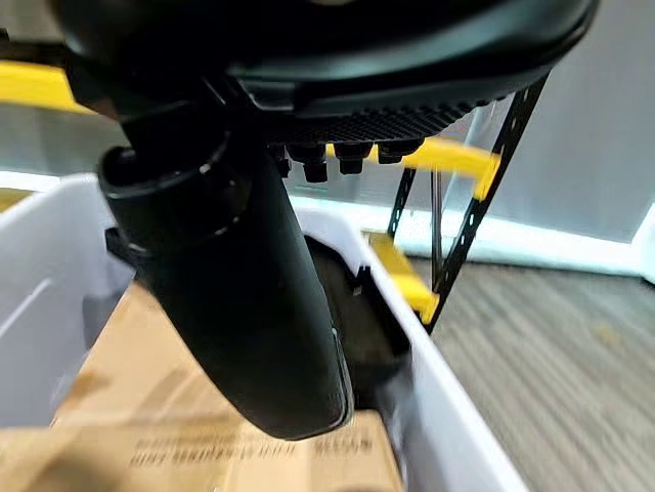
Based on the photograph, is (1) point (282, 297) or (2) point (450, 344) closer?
(1) point (282, 297)

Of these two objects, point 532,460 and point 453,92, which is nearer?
point 453,92

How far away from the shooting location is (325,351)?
81 mm

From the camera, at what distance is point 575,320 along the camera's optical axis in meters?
1.23

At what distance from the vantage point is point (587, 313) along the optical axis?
1.29m

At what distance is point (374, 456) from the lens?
0.20m

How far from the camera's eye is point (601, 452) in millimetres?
706

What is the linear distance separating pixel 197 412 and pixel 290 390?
8.82 inches

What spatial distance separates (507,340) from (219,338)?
121.0 centimetres

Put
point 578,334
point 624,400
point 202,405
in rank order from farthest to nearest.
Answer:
point 578,334 > point 624,400 > point 202,405

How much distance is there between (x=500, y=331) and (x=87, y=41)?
128.2cm

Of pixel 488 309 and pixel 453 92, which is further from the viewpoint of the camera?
pixel 488 309

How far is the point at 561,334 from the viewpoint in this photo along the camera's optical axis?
112.6cm

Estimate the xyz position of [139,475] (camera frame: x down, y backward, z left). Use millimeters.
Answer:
(128, -176, 107)

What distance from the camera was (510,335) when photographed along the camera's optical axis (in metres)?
1.09

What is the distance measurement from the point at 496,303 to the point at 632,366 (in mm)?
445

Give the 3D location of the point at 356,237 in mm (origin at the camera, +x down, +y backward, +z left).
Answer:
(-23, -442, -45)

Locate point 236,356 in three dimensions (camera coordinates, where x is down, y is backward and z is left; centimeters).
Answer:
(2.3, -7.0, 2.0)

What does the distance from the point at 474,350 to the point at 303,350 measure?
1.08 meters

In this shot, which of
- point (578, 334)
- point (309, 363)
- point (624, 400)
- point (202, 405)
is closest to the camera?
point (309, 363)

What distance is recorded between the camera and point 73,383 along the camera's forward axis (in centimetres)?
26.8

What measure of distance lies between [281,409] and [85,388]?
0.905ft

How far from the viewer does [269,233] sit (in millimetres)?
61
